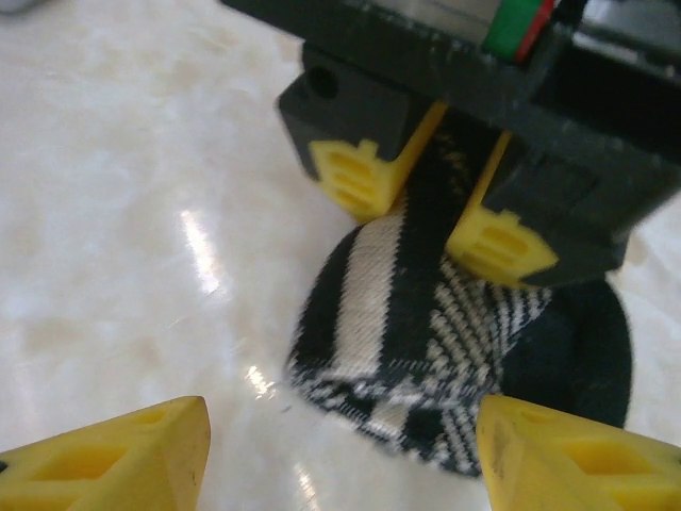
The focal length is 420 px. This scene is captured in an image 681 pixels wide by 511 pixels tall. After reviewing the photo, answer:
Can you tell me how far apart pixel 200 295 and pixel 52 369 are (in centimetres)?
4.7

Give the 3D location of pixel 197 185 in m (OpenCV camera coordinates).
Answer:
(-0.053, -0.027, 0.153)

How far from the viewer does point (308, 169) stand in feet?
0.34

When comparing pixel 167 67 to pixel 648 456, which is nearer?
pixel 648 456

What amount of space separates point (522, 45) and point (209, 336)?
118 millimetres

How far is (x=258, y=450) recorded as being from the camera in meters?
0.12

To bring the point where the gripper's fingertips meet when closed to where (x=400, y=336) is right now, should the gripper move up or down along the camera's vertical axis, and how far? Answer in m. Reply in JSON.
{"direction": "up", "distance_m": 0.018}

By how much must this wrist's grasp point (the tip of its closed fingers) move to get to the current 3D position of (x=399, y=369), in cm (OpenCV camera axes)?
(1.3, -1.1, 0.1)

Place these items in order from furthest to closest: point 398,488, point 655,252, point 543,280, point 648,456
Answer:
1. point 655,252
2. point 398,488
3. point 543,280
4. point 648,456

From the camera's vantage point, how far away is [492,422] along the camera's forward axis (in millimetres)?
86

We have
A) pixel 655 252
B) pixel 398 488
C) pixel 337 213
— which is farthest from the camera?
pixel 655 252

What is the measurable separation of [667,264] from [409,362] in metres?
0.16

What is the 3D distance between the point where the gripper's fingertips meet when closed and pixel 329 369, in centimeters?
1.2

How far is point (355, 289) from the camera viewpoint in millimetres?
104

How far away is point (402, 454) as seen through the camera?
132mm

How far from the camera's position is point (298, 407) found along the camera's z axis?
13.2 centimetres

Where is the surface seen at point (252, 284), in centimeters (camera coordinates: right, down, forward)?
(-3.0, 0.8, 14.3)

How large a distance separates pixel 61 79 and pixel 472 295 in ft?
0.56

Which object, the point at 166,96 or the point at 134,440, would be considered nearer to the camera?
the point at 134,440

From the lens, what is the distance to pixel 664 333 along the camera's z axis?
0.553ft

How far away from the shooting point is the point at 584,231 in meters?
0.06

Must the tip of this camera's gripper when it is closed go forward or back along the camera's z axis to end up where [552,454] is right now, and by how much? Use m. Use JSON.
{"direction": "back", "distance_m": 0.027}

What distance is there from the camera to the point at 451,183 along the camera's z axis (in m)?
0.11

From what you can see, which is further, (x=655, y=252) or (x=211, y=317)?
(x=655, y=252)

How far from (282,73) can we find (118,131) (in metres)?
0.07

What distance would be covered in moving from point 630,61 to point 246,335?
0.393 feet

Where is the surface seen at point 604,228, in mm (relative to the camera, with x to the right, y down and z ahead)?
(39, -5, 61)
